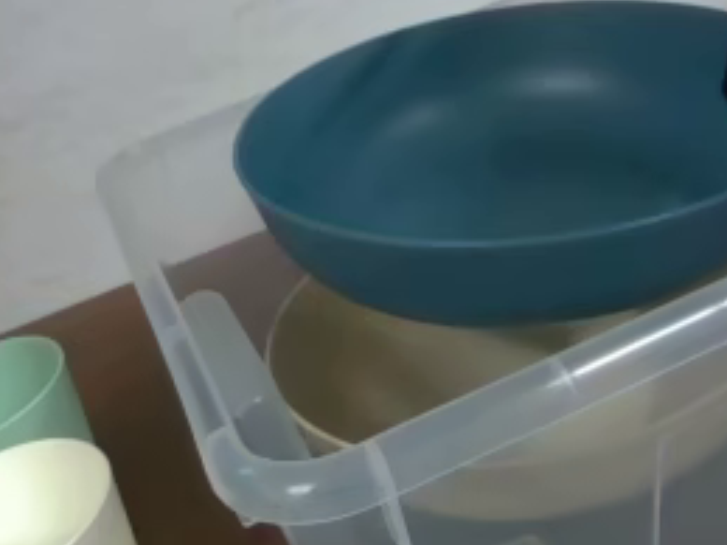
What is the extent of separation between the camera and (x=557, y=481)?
0.214 m

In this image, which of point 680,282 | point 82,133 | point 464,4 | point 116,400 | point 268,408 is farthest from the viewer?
point 464,4

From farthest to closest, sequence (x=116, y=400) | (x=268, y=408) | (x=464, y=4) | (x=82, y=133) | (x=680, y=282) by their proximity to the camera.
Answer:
1. (x=464, y=4)
2. (x=82, y=133)
3. (x=116, y=400)
4. (x=680, y=282)
5. (x=268, y=408)

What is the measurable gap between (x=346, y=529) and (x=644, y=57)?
0.262 metres

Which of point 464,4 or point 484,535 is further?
point 464,4

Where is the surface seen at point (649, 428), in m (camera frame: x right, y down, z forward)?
(0.066, 0.037, 0.218)

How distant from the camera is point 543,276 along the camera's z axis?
0.236m

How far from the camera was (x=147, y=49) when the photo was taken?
57.1 centimetres

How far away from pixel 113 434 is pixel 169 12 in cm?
26.8

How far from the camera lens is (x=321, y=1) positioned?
1.960 feet

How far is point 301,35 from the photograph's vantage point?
601mm

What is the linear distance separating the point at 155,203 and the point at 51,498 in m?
0.135

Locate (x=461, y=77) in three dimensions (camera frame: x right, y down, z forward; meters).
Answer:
(0.041, -0.083, 0.402)

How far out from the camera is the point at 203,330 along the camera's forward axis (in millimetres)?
245

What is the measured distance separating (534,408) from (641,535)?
7.5 cm

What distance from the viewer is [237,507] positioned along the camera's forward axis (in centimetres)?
18.6

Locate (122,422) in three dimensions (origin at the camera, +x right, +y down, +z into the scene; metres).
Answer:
(-0.128, 0.079, 0.470)

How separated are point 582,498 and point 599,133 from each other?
20.1cm

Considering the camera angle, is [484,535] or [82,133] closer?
[484,535]

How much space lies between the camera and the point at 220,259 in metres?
0.407

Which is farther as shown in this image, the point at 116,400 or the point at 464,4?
the point at 464,4

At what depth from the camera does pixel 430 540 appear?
8.20 inches
